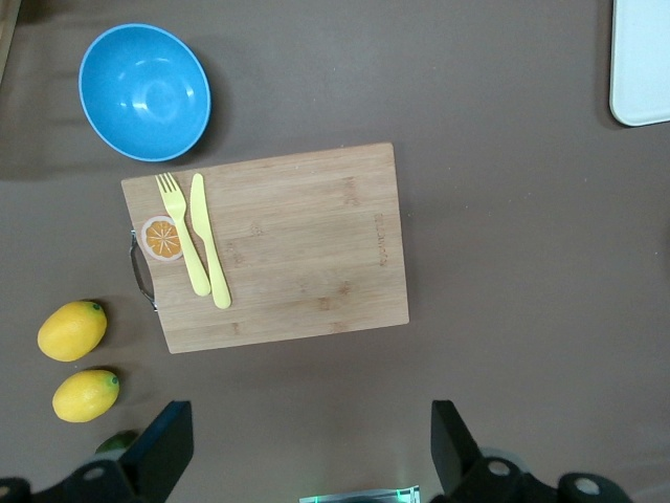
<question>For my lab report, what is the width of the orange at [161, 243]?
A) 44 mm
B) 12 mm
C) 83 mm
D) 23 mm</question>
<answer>A)</answer>
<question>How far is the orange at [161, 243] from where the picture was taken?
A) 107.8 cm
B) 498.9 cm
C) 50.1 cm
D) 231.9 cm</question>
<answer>C)</answer>
